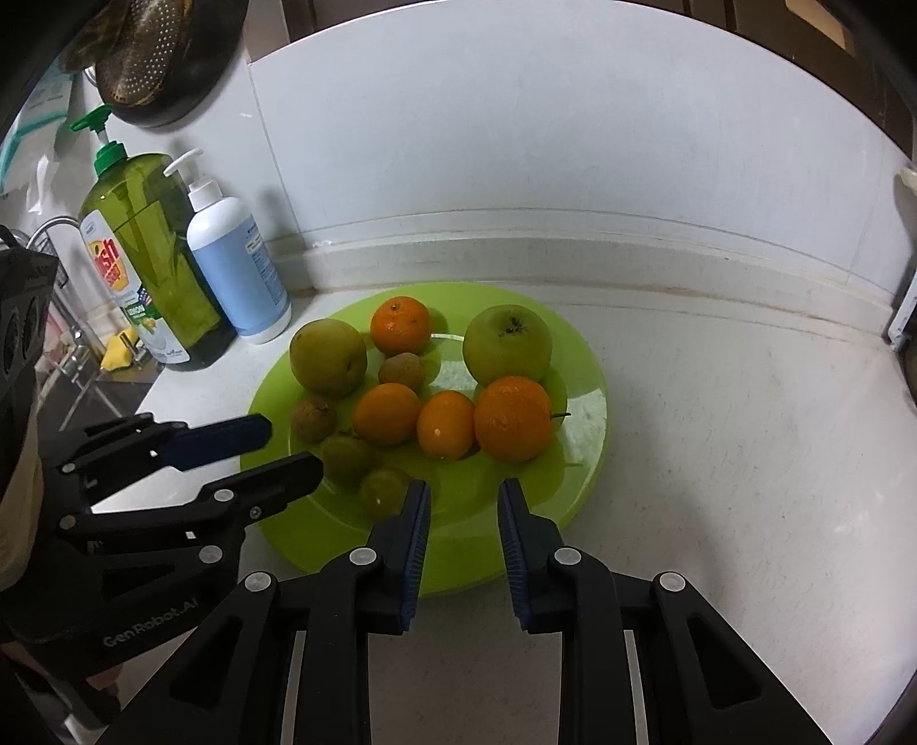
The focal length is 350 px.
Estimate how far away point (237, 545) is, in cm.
8.3
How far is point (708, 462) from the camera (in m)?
0.165
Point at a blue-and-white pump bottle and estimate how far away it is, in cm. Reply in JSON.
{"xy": [236, 269], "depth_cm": 22.4}
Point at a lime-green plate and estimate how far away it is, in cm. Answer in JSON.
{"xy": [579, 475], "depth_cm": 15.4}
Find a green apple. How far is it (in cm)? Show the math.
Position in the image: (508, 344)
Opposite edges: (462, 348), (552, 340)
Size in the image = √((552 - 462)² + (348 - 340)²) = 90 px
Physical size ≈ 4.8 cm
Depth = focal length × physical size / size in the image = 350 × 4.8 / 90 = 18.7 cm
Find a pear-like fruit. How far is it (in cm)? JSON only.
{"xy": [328, 357], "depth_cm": 19.3}
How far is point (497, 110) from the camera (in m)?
0.191
